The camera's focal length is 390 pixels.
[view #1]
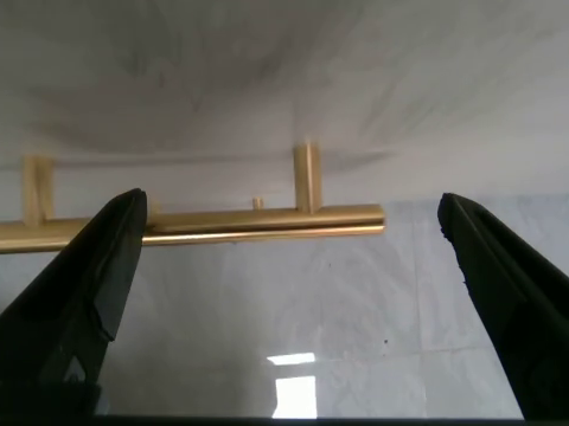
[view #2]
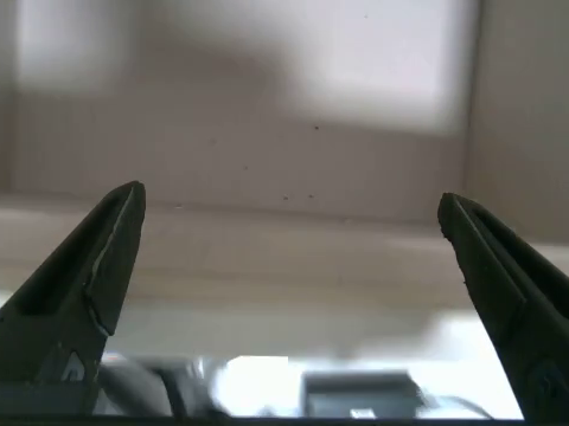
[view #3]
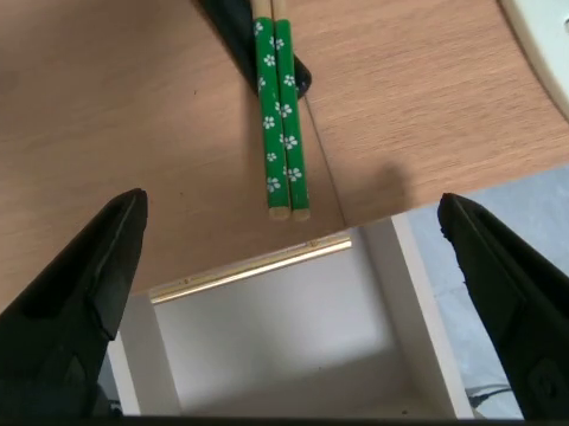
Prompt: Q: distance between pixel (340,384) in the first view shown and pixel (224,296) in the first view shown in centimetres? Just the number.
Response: 20.9

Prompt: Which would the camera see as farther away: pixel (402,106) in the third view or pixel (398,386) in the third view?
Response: pixel (398,386) in the third view

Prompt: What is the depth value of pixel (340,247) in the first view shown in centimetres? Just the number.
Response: 57.3

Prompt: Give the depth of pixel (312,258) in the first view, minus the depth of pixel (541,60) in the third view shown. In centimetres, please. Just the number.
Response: 39.4

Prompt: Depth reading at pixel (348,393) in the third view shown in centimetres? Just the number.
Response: 54.4

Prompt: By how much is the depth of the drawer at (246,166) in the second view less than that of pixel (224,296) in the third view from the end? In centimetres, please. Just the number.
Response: 24.4

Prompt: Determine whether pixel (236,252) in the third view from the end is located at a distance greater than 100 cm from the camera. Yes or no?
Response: no

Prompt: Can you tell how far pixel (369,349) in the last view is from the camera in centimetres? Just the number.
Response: 55.4

